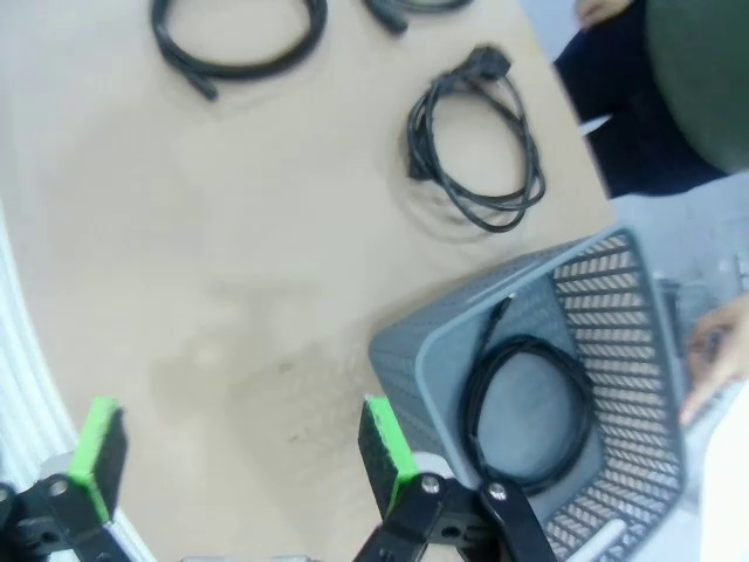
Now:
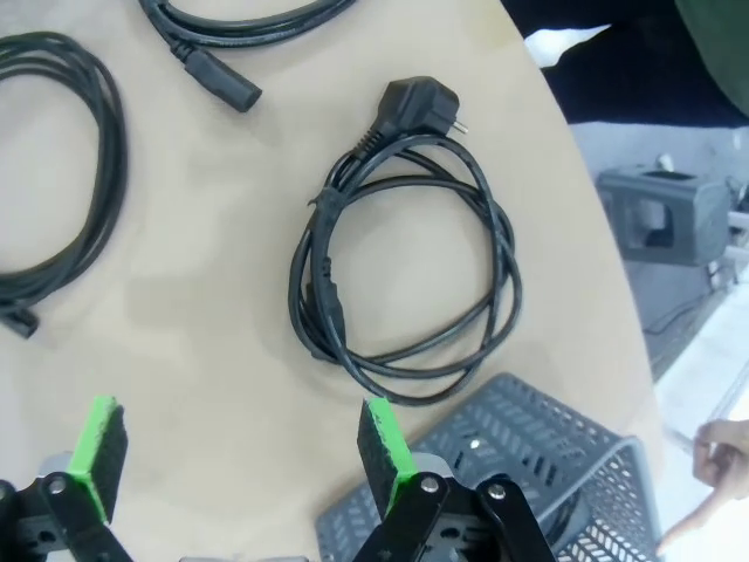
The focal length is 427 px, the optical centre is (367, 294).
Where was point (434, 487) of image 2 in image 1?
on the gripper
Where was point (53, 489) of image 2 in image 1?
on the gripper
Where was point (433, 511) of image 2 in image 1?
on the gripper
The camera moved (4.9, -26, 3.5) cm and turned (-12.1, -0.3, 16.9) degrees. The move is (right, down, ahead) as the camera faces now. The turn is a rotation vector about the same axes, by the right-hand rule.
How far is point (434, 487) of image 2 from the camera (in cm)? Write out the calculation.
In image 1: it moves with the camera, so can't triangulate
Estimated depth ≈ 8.8 cm
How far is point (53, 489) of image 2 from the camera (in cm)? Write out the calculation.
In image 1: it moves with the camera, so can't triangulate
Estimated depth ≈ 7.3 cm
